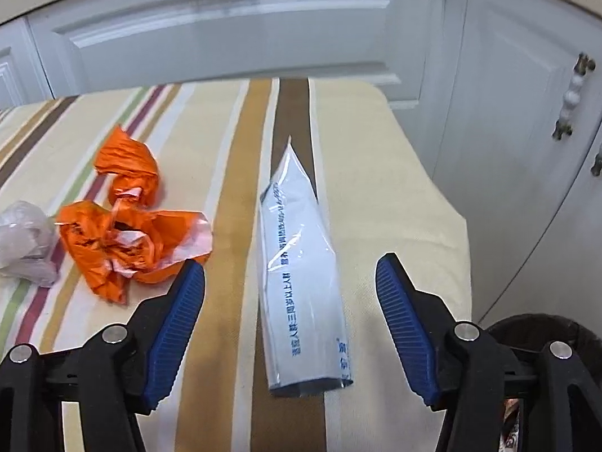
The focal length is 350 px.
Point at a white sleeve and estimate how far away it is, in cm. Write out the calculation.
Position in the image: (301, 284)
Endpoints: (262, 272), (337, 264)
Span in the image = √((337 − 262)² + (272 − 264)²) = 75 px
Physical span ≈ 3.3 cm
Distance = focal length × physical span ÷ span in the image = 350 × 3.3 ÷ 75 = 15.4 cm
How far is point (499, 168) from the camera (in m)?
0.497
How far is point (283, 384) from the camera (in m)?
0.111
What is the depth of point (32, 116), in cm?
34.1
